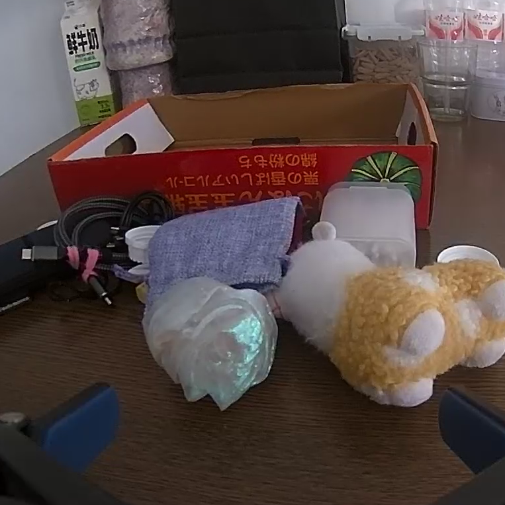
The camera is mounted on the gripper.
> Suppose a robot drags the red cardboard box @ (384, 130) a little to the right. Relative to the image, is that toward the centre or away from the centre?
away from the centre
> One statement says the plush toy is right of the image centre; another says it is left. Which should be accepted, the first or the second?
the first
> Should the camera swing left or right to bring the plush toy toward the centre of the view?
right
